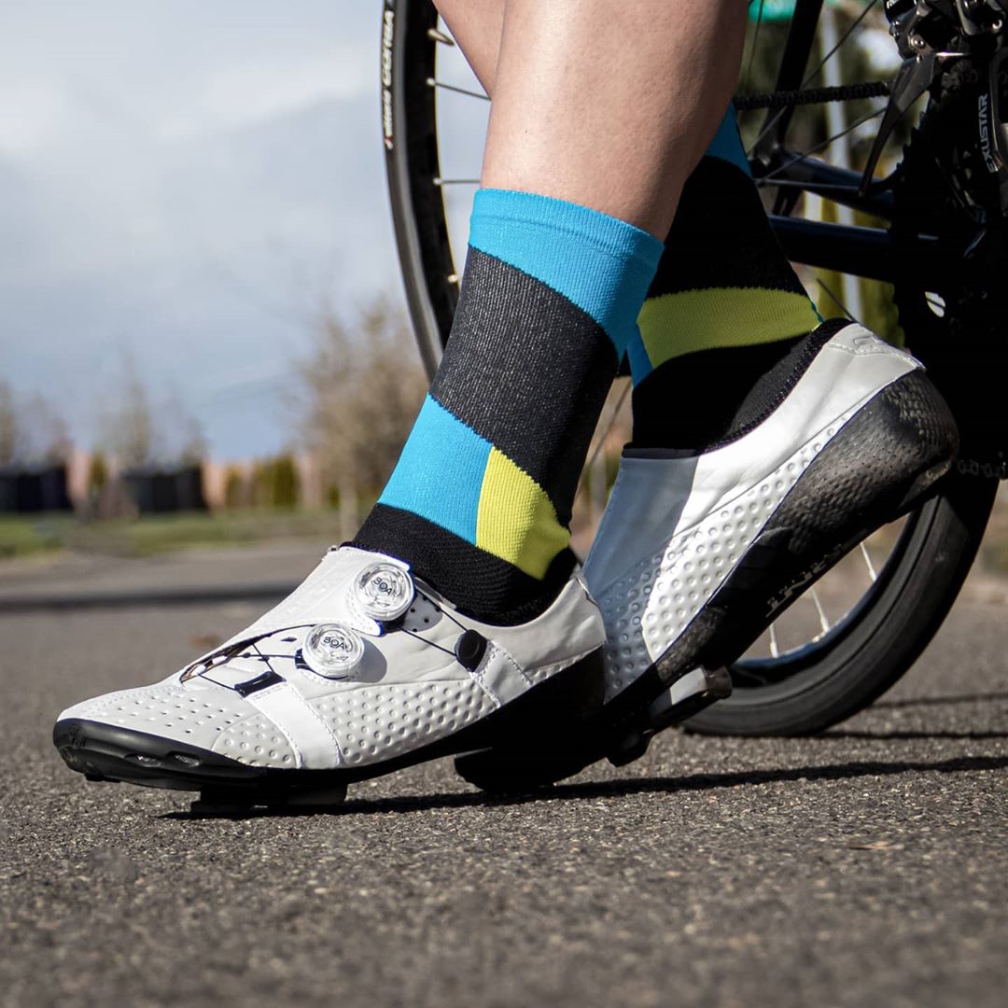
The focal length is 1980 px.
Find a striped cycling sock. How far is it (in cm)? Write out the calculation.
Position in the image: (515, 404)
Opposite edges: (455, 604), (572, 204)
Apparent span = sqrt((572 - 455)**2 + (604 - 204)**2) = 417 px
Physical span ~ 19.5 cm
Distance from the camera = focal length * physical span / apparent span = 1980 * 19.5 / 417 = 92.6 cm
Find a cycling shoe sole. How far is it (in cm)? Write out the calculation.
Position in the image: (315, 785)
Opposite edges: (73, 769), (596, 708)
Apparent span = sqrt((596 - 73)**2 + (769 - 708)**2) = 527 px
Physical span ~ 24.4 cm
Distance from the camera = focal length * physical span / apparent span = 1980 * 24.4 / 527 = 91.7 cm
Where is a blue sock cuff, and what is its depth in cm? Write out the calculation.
Position in the image: (571, 254)
Opposite edges: (475, 200), (646, 294)
Apparent span = sqrt((646 - 475)**2 + (294 - 200)**2) = 195 px
Physical span ~ 9.2 cm
Distance from the camera = focal length * physical span / apparent span = 1980 * 9.2 / 195 = 93.4 cm
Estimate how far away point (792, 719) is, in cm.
119.5
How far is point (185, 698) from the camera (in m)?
0.907
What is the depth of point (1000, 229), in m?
0.984
